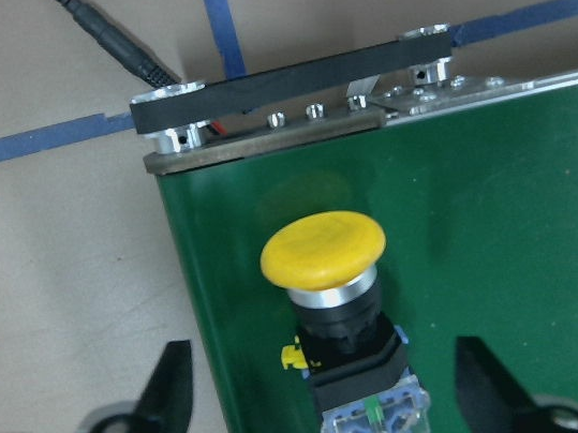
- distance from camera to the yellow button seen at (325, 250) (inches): 6
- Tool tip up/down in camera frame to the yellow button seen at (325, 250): up
